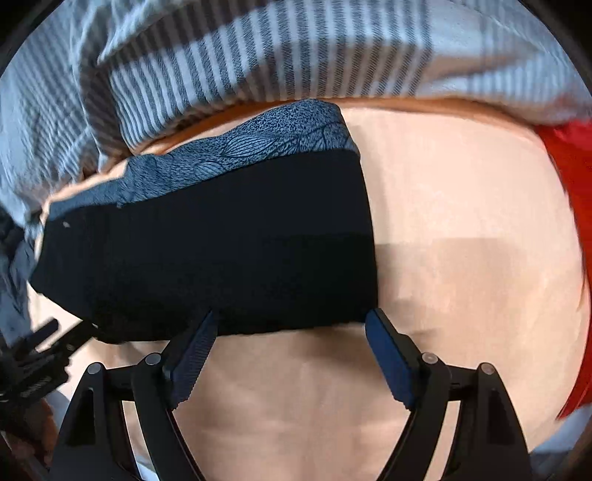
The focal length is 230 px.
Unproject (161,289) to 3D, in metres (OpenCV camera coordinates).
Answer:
(-0.089, 0.026, 0.139)

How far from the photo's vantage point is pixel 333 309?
127mm

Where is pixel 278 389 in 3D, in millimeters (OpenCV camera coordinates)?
(-8, 93, 134)

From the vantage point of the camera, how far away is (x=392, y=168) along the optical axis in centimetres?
15.2

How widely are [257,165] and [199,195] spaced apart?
0.146 feet

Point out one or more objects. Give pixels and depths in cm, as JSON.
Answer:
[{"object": "pants", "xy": [222, 241], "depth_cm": 13.5}]

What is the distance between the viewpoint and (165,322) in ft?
0.470

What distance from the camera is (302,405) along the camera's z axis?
0.129 m

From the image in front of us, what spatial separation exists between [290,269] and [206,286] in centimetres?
5.5

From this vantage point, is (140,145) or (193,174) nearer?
(193,174)

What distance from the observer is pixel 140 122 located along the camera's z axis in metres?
0.176

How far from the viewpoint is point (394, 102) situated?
157 mm

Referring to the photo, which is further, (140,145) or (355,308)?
(140,145)

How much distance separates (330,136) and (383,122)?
2.67 inches

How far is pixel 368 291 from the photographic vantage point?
0.125 metres

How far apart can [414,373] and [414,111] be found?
8.09 inches

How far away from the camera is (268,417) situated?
13.1 cm

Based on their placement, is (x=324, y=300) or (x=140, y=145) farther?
(x=140, y=145)
